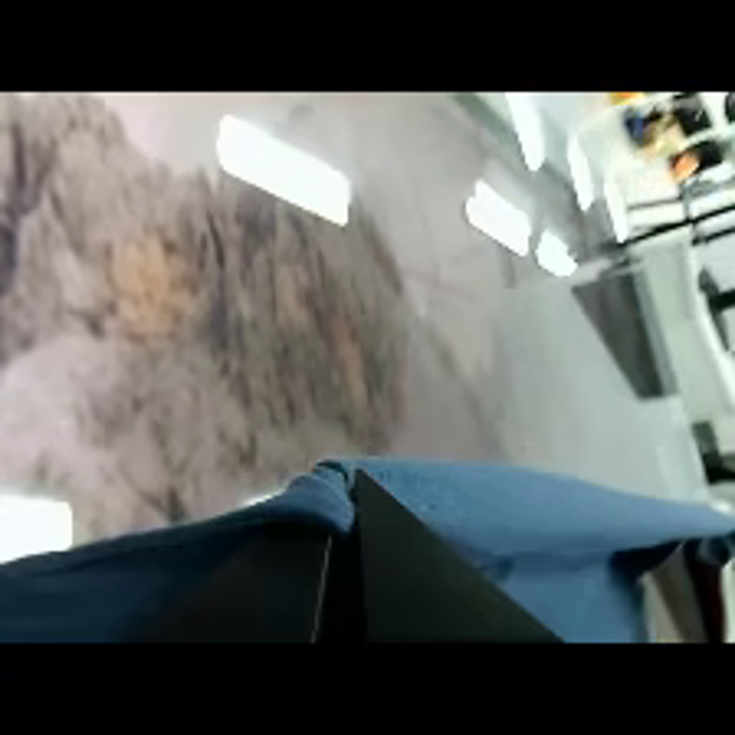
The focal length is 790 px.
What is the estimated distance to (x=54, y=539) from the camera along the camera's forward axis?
0.829 feet

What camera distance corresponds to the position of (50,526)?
0.253 meters
